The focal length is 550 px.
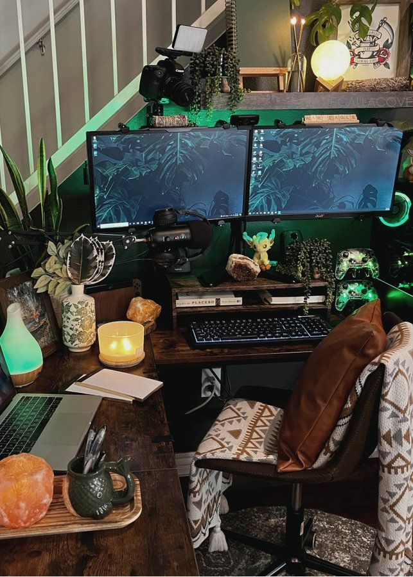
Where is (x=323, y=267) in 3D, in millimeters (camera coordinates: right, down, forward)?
(514, -92, 2414)

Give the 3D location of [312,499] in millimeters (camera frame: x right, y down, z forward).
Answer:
(473, 945, 2451)

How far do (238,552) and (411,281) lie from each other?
1.36 metres

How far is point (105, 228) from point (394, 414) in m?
1.35

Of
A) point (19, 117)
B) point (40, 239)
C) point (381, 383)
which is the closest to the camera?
point (381, 383)

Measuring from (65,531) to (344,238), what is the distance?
213 cm

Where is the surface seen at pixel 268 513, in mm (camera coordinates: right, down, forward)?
(266, 974, 2369)

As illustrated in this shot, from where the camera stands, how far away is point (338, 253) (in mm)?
2561

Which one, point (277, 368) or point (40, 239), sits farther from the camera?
point (277, 368)

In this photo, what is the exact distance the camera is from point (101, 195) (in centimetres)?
219

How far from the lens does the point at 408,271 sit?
2.47 meters

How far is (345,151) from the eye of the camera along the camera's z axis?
239cm

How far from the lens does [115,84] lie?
2418 mm

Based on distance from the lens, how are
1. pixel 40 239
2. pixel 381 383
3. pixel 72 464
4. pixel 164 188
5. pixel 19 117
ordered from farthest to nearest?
pixel 19 117 > pixel 164 188 > pixel 40 239 > pixel 381 383 > pixel 72 464

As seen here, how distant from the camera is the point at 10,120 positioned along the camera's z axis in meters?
2.68

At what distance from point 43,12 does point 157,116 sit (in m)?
1.09

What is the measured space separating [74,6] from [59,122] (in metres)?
0.76

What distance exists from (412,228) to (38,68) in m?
2.00

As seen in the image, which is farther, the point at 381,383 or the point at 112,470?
the point at 381,383

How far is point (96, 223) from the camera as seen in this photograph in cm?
222

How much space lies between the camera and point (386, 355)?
1383 millimetres

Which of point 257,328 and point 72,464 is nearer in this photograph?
point 72,464

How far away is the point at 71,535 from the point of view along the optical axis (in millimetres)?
1079
